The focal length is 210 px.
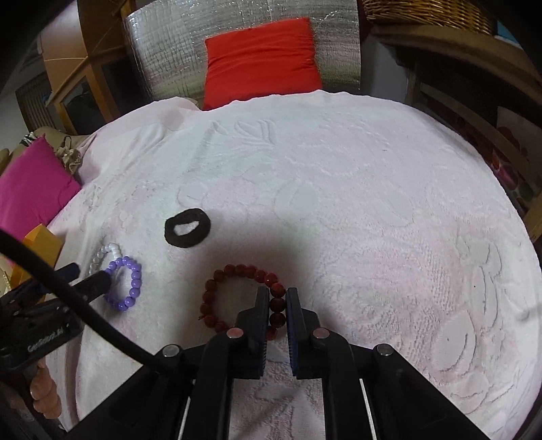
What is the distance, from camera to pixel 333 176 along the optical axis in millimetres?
208

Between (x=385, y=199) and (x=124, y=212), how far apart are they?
0.318 metres

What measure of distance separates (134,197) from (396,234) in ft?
1.055

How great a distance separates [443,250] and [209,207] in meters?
0.227

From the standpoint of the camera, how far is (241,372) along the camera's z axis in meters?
0.065

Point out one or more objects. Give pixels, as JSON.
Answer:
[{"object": "white round-bead bracelet", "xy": [103, 251]}, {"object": "black cable", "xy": [78, 301]}, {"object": "red bracelet", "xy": [216, 298]}]

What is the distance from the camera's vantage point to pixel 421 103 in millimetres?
581

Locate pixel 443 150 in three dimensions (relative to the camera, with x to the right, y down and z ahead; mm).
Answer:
(269, -141, 228)

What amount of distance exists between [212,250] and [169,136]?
0.392 meters

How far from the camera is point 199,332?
13.0cm

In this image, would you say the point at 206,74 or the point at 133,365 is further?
the point at 206,74

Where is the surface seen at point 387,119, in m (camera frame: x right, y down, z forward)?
(0.205, -0.216, 0.293)

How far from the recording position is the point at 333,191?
194 mm

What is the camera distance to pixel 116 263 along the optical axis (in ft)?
0.554

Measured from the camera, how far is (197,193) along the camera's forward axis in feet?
0.709

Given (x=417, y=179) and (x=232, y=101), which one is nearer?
(x=417, y=179)

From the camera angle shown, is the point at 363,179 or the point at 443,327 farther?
the point at 363,179

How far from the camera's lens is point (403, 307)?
0.122 m
